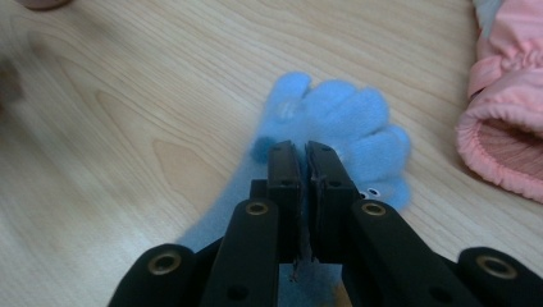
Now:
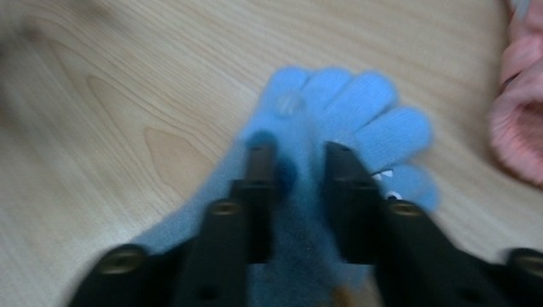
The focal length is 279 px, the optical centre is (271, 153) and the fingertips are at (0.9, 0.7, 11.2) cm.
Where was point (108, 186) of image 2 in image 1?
[123, 194]
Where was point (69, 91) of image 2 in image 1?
[80, 106]
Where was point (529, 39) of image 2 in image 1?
[491, 58]
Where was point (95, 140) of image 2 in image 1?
[108, 152]
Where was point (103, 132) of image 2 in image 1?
[114, 145]
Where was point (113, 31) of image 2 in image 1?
[117, 47]
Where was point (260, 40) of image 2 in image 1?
[256, 55]
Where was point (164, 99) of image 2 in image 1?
[170, 112]
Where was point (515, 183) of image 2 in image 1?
[479, 184]
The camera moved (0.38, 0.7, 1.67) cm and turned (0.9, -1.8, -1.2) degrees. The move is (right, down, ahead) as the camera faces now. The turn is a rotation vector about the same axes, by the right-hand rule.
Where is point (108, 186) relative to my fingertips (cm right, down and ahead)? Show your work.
Same point in image 1: (123, 194)
Lens distortion: small
With the camera's turn undone = (123, 194) rotated by (-0.9, 1.8, 1.2) degrees = (133, 195)
Parallax in x = 133 - 108 = 25 px
Pixels from centre = 133 - 271 = -138 px
Depth = (focal length × move right - pixels from centre × move ahead) / parallax = (279 × 0.38 - (-138) × 1.67) / 25 = (106.02 - (-230.46)) / 25 = 336.48 / 25 = 13.5 cm
Right of the camera = (x - centre x) × depth / focal length = (108 - 271) × 13.5 / 279 = -7.9 cm
Down from the camera = (y - centre y) × depth / focal length = (186 - 153) × 13.5 / 279 = 1.6 cm
From the fingertips = (right, down, depth) - fingertips = (-7.9, 1.6, 13.5) - (0.9, 0.7, 11.2) = (-8.8, 0.9, 2.3) cm
Between the fingers? no
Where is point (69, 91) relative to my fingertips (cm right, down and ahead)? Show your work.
Same point in image 1: (80, 106)
Lens distortion: small
With the camera's turn undone = (80, 106) rotated by (-0.9, 1.8, 1.2) degrees = (94, 108)
Parallax in x = 94 - 69 = 25 px
Pixels from centre = 94 - 271 = -177 px
Depth = (focal length × move right - pixels from centre × move ahead) / parallax = (279 × 0.38 - (-177) × 1.67) / 25 = (106.02 - (-295.59)) / 25 = 401.61 / 25 = 16.1 cm
Right of the camera = (x - centre x) × depth / focal length = (69 - 271) × 16.1 / 279 = -11.7 cm
Down from the camera = (y - centre y) × depth / focal length = (91 - 153) × 16.1 / 279 = -3.6 cm
From the fingertips = (right, down, depth) - fingertips = (-11.7, -3.6, 16.1) - (0.9, 0.7, 11.2) = (-12.6, -4.3, 4.9) cm
Between the fingers? no
